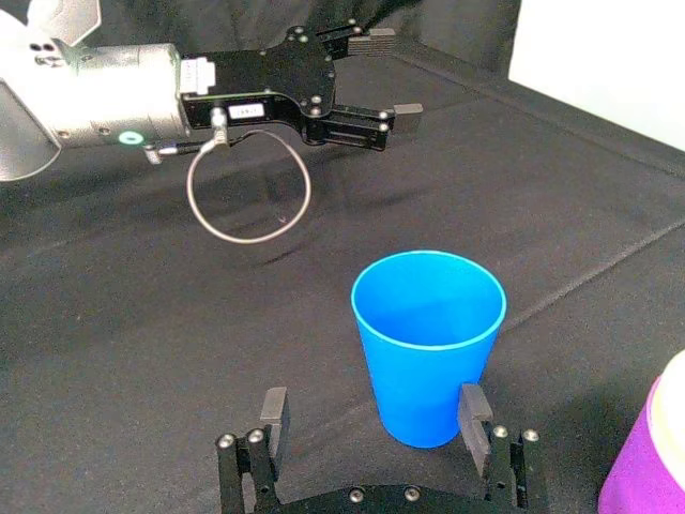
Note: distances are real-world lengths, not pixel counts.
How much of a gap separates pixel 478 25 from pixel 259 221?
1.911 feet

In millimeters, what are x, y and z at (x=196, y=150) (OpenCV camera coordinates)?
(-111, -84, 310)

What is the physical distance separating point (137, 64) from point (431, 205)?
23.7 centimetres

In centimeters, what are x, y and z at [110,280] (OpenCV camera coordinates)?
(-18.2, 1.3, 32.4)

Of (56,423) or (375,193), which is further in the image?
(375,193)

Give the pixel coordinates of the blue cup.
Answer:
(428,343)

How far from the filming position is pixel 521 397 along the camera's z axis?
0.230 meters

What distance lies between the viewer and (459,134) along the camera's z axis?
0.445 m

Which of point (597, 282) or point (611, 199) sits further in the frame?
point (611, 199)

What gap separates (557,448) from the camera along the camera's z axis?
0.209 meters

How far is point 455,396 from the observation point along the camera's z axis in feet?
0.603

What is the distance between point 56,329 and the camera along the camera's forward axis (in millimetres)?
292

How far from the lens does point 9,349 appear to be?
283 millimetres

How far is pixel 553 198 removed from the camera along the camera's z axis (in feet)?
1.160

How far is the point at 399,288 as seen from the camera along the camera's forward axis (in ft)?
0.682

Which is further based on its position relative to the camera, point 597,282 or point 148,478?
point 597,282

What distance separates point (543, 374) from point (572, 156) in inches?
9.83

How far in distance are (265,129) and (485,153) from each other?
0.803 feet
